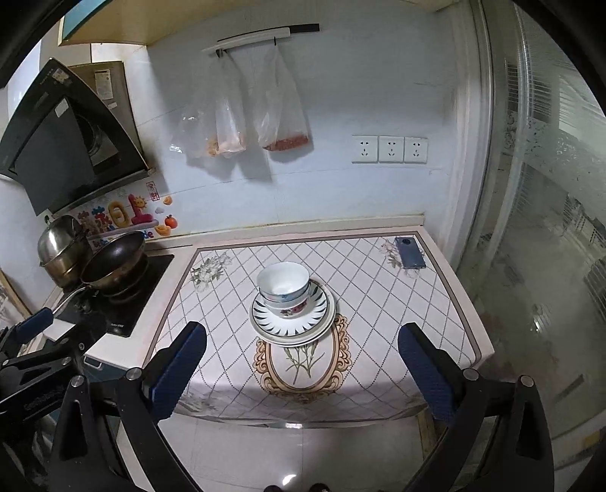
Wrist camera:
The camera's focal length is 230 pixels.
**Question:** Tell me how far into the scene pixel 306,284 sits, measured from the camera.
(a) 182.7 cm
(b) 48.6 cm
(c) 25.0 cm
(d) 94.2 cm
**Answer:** (b) 48.6 cm

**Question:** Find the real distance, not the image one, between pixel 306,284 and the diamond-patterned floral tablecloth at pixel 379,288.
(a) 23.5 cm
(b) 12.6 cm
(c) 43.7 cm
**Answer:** (a) 23.5 cm

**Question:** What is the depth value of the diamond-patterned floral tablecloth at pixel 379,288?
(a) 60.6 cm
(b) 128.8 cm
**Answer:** (a) 60.6 cm

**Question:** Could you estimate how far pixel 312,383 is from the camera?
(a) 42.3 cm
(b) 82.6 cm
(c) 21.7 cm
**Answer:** (a) 42.3 cm

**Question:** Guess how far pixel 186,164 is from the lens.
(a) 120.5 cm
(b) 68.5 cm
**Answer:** (b) 68.5 cm

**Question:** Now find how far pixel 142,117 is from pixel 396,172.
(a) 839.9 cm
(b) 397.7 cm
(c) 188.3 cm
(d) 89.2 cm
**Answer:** (d) 89.2 cm

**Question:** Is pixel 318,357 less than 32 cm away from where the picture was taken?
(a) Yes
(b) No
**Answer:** (b) No

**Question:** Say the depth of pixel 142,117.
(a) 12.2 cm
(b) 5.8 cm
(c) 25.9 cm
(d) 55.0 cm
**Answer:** (d) 55.0 cm

